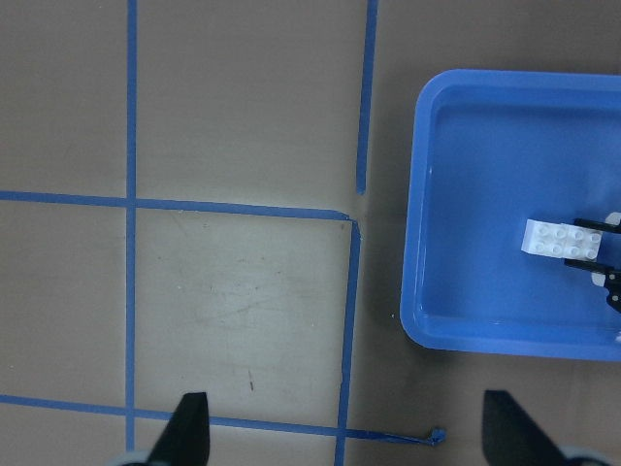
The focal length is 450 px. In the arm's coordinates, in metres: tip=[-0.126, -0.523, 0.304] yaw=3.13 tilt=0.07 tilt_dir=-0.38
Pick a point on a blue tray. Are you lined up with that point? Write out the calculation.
Blue tray: at (514, 148)
Spot straight below the gripper: (346, 262)
Offset right in the picture ~ 0.167 m
Offset up in the picture ~ 0.113 m
Picture right, in the arm's axes = (cos(yaw), sin(yaw)) = (cos(3.13), sin(3.13)) = (-1.000, 0.012)
Picture up, in the arm's axes = (-sin(yaw), cos(yaw)) = (-0.012, -1.000)
Move = offset right * picture right + offset up * picture up = 0.167 * (-1.000, 0.012) + 0.113 * (-0.012, -1.000) = (-0.168, -0.111) m
Goal = tip + move = (-0.126, -0.523) + (-0.168, -0.111) = (-0.294, -0.634) m
Distance to move = sqrt((-0.168)**2 + (-0.111)**2) = 0.201 m
Lined up (within 0.02 m)? 0.201 >= 0.02, so no
